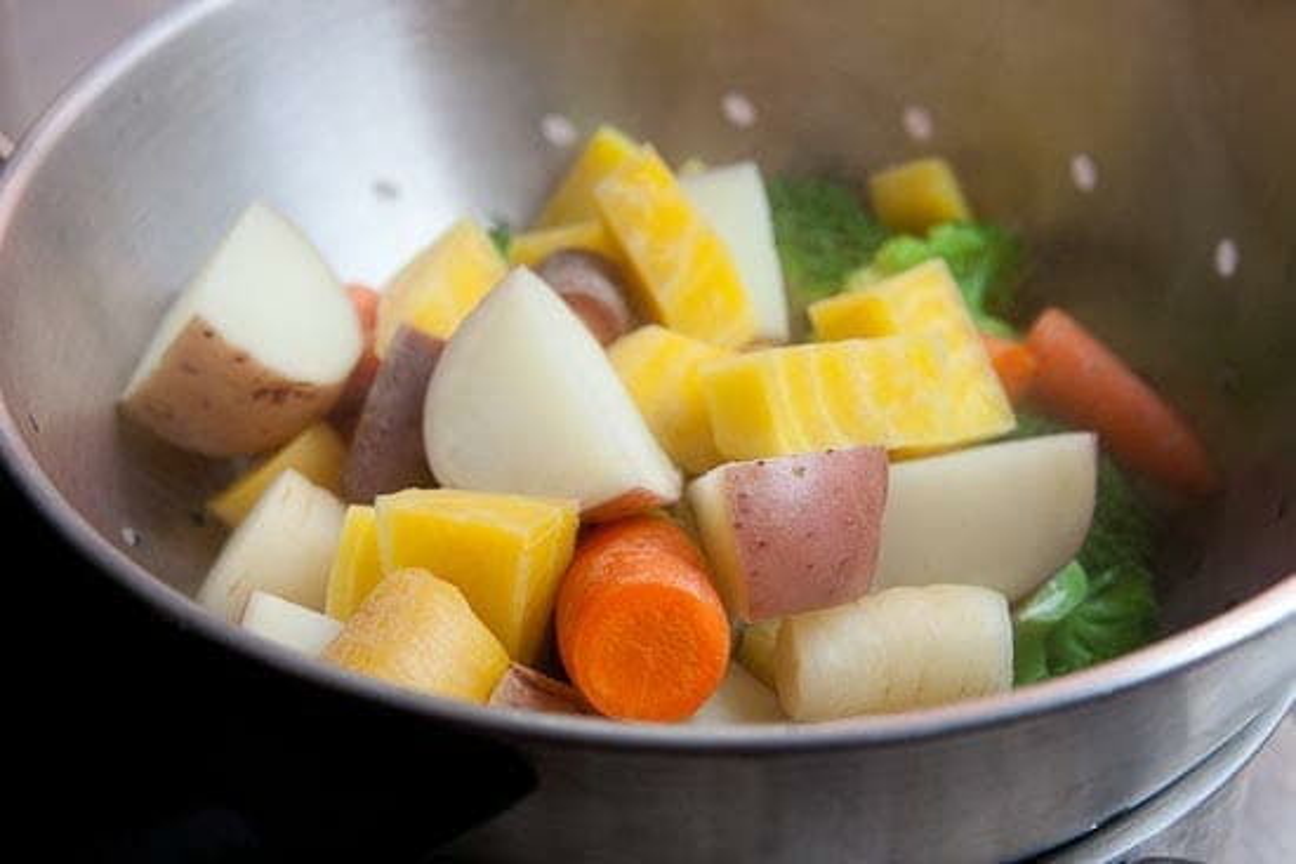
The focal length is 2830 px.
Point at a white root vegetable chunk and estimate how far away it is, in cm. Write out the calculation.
Pixel: (540, 410)
Edge pixels: (455, 335), (651, 507)
Size in pixels = sqrt((651 - 455)^2 + (507 - 335)^2) = 261 px
Physical size: about 4.5 cm
Distance from the camera = focal length * physical size / size in pixels = 2830 * 4.5 / 261 = 48.8 cm
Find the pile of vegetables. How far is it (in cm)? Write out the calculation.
Pixel: (677, 448)
Edge pixels: (121, 401), (1214, 476)
Size in pixels = sqrt((1214 - 121)^2 + (476 - 401)^2) = 1096 px
Physical size: about 19.5 cm
Distance from the camera = focal length * physical size / size in pixels = 2830 * 19.5 / 1096 = 50.4 cm
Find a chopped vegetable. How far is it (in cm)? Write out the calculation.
Pixel: (847, 399)
Edge pixels: (708, 401), (1004, 399)
Size in pixels = sqrt((1004 - 708)^2 + (401 - 399)^2) = 296 px
Physical size: about 5.2 cm
Distance from the camera = focal length * physical size / size in pixels = 2830 * 5.2 / 296 = 49.7 cm
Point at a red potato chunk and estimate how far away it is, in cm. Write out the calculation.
Pixel: (792, 528)
Edge pixels: (710, 556), (884, 495)
Size in pixels = sqrt((884 - 710)^2 + (556 - 495)^2) = 184 px
Physical size: about 3.0 cm
Distance from the camera = focal length * physical size / size in pixels = 2830 * 3.0 / 184 = 46.1 cm
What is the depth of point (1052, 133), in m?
0.585
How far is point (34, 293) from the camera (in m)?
0.498
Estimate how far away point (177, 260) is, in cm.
54.9
